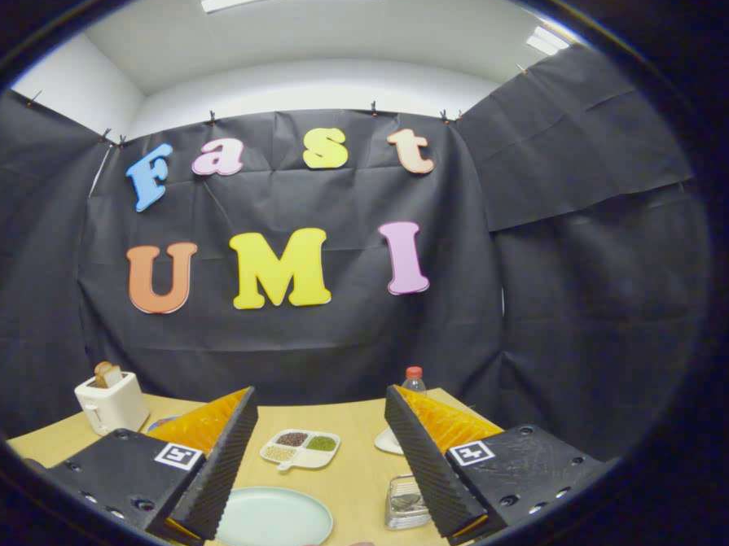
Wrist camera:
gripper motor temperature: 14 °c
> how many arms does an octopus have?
an octopus has eight arms.
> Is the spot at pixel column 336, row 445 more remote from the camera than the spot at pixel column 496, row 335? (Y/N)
N
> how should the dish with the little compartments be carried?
keep it level so nothing spills
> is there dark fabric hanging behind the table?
yes, dark fabric hangs behind the table.
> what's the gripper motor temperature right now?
the gripper motor is at 14 °c.
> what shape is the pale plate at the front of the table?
it looks round.
